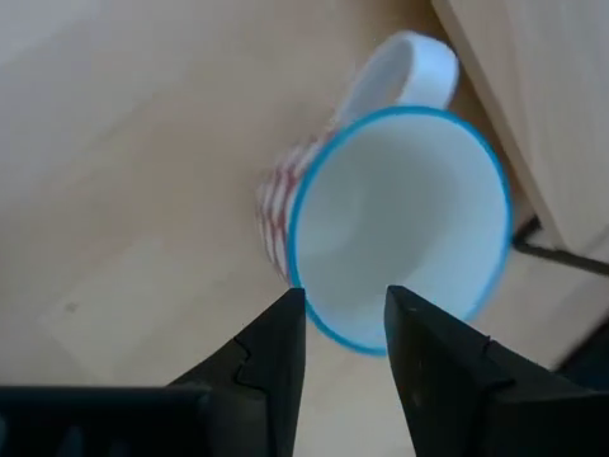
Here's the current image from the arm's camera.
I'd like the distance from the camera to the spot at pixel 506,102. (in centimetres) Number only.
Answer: 21.8
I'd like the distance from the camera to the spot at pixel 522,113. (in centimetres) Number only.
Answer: 22.3
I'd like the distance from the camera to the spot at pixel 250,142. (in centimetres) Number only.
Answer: 21.7
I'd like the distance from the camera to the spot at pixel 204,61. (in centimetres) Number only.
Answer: 20.3
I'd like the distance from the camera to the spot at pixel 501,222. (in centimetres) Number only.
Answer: 14.9
